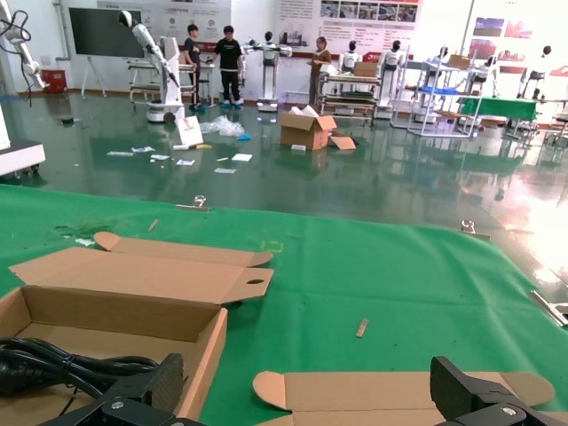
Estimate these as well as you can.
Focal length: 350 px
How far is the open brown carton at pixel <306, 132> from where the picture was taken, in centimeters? 412.5 centimeters
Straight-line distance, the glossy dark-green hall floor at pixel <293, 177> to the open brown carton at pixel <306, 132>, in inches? 40.0 inches
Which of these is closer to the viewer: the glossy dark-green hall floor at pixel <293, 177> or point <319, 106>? The glossy dark-green hall floor at pixel <293, 177>
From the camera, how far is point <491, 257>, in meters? 0.620 meters
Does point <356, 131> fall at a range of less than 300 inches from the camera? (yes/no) Yes
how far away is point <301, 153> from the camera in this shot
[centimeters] 405.0 centimeters
